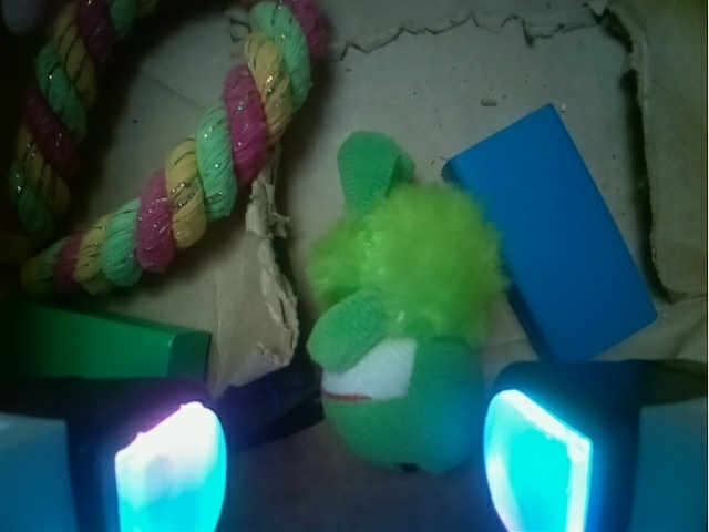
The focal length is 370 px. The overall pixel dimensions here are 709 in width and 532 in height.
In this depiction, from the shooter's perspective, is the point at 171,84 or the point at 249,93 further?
the point at 171,84

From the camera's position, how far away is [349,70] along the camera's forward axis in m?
0.101

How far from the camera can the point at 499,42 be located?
97 mm

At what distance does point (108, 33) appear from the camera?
0.285 feet

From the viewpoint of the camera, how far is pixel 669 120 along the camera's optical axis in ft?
0.300

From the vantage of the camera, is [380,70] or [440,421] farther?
[380,70]

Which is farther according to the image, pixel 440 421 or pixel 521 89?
pixel 521 89

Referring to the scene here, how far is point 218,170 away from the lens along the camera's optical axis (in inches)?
3.16

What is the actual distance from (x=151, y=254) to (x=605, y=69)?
130 mm

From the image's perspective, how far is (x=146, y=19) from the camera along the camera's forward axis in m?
0.102

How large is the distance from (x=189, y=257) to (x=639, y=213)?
126 millimetres

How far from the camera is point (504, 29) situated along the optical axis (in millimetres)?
97

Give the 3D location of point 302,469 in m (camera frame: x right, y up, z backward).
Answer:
(-0.010, -0.056, -0.101)

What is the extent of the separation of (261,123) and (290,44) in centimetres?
1.9

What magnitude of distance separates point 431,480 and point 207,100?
124mm

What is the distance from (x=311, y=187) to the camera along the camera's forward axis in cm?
10.2

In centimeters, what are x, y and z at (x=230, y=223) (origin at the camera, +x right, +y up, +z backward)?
(-2.9, 1.3, -10.2)

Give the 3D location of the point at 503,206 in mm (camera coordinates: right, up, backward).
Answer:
(41, 16, -90)

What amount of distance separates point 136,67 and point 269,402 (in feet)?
0.345

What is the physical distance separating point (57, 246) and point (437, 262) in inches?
3.81

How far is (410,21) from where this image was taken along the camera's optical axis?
3.87 inches
